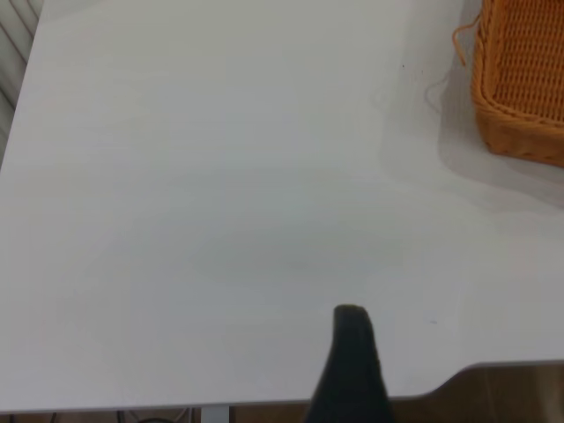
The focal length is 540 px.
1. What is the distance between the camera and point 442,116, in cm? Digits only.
57.6
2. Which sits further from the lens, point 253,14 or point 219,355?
point 253,14
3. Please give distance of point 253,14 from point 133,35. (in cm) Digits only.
14.3
